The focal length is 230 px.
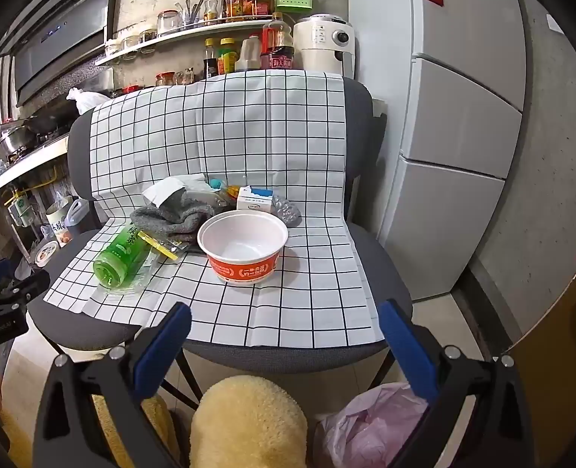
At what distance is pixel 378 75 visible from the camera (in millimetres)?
555

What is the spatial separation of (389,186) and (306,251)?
34.1 cm

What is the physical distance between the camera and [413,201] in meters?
0.56

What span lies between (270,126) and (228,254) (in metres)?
0.29

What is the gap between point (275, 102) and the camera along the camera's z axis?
46.3 centimetres

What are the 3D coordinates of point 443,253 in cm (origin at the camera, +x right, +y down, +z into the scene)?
(57.3, 6.6, 71.3)

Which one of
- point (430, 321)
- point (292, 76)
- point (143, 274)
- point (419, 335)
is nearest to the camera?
point (419, 335)

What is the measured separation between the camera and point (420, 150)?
1.565 feet

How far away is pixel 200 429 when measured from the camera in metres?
0.21

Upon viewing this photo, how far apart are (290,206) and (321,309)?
275mm

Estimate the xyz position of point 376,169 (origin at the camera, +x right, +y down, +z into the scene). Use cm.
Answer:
(27.5, -20.0, 66.7)

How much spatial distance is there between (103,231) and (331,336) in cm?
64.9

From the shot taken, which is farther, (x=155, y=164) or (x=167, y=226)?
(x=155, y=164)

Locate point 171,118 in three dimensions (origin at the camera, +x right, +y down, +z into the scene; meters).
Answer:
(-0.265, -0.267, 0.435)

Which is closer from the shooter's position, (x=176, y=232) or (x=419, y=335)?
(x=419, y=335)

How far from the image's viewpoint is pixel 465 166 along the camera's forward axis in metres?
0.51

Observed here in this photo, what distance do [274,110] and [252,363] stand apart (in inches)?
19.31

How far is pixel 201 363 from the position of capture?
2.218 feet

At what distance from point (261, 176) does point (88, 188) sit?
19.70 inches

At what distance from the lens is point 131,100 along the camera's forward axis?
0.42 m

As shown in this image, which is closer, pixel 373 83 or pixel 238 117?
pixel 238 117

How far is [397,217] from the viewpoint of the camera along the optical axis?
1.948ft

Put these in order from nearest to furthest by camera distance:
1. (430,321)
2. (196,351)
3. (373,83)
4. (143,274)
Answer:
(196,351), (143,274), (373,83), (430,321)
